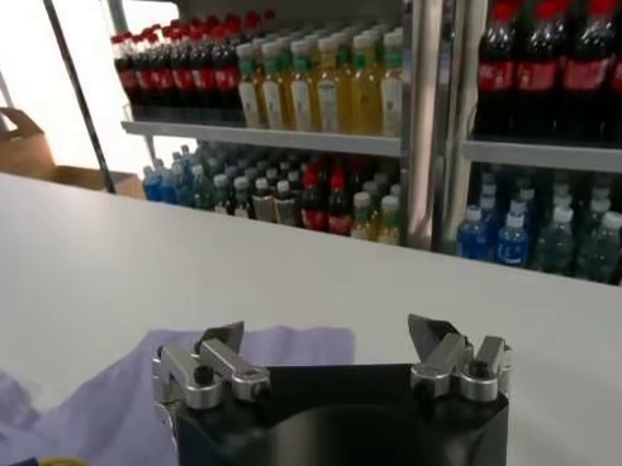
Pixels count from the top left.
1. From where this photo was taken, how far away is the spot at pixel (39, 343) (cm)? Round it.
It's roughly 33 cm from the lens.
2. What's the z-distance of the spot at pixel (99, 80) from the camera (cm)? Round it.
About 219 cm from the camera.
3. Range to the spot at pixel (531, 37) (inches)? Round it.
About 28 in.
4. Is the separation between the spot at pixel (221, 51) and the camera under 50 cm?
no
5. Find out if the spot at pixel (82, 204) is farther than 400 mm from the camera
yes
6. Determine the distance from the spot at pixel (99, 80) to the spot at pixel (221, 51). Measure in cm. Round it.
That's roughly 152 cm.
